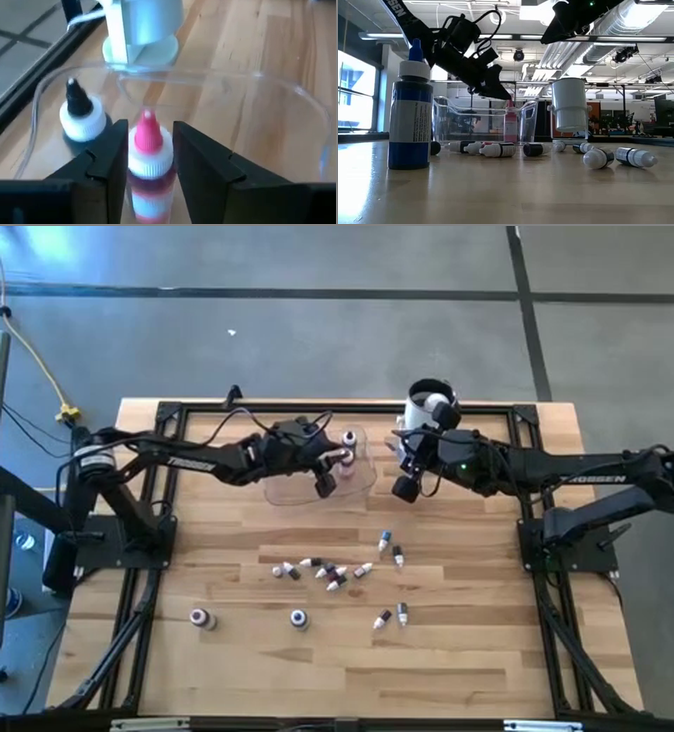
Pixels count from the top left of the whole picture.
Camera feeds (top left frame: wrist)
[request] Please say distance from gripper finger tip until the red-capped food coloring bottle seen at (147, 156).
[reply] 11 mm.
